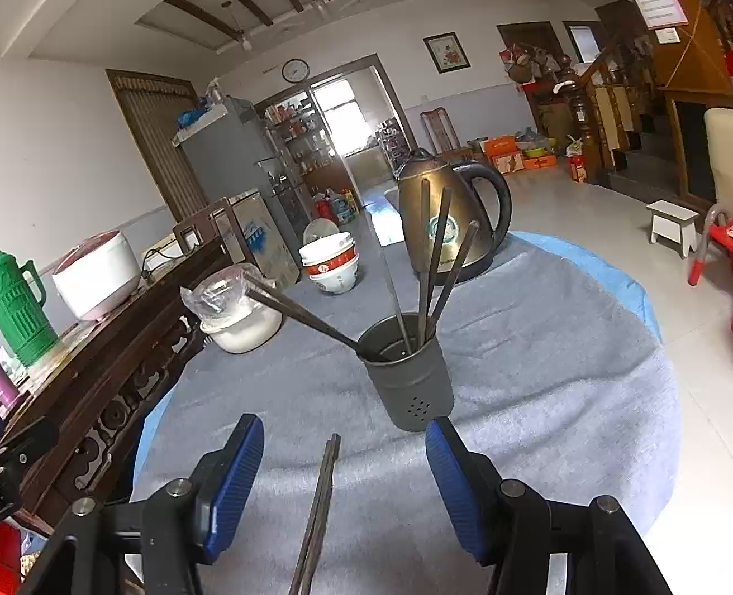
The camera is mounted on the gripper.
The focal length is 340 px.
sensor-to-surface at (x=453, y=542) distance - 21.5 cm
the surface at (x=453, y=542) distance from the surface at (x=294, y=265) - 284.4 cm
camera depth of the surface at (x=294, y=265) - 293.2 cm
